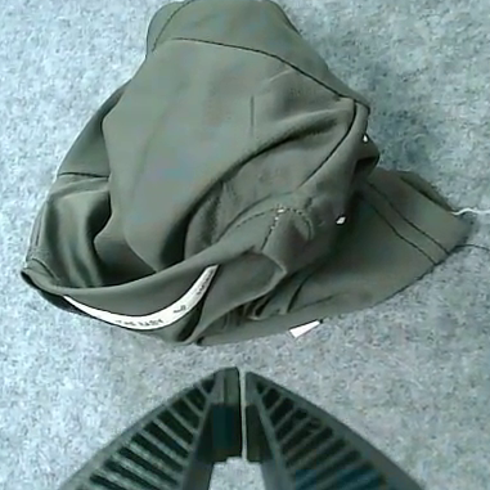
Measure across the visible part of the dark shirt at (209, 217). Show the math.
Real size ≈ 13.2 cm
Edges: (97, 319), (351, 90)
Size in pixels = sqrt((351 - 97)^2 + (319 - 90)^2) = 342 px
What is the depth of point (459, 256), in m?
0.23
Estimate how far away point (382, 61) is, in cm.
26.7
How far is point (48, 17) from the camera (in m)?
0.36
